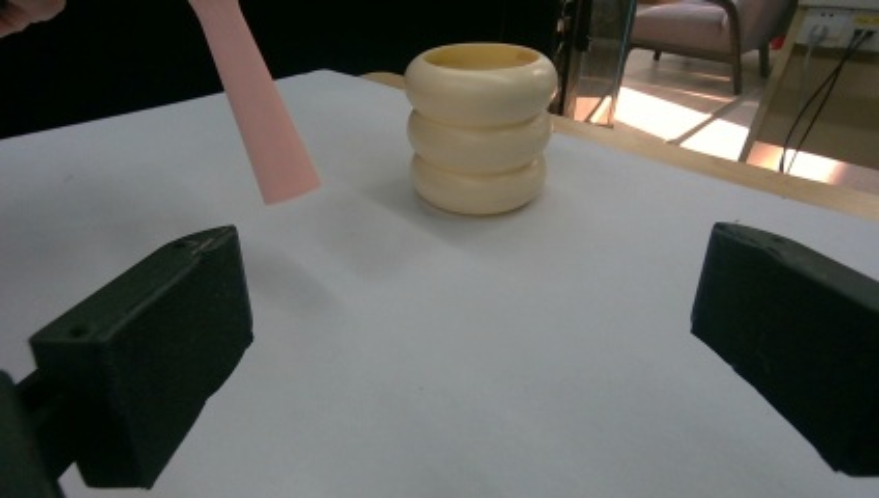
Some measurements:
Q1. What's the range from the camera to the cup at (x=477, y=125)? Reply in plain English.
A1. The estimated depth of the cup at (x=477, y=125) from the camera is 285 mm.

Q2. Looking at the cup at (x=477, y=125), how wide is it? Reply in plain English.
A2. To grasp the cup at (x=477, y=125), the gripper must open about 98 mm.

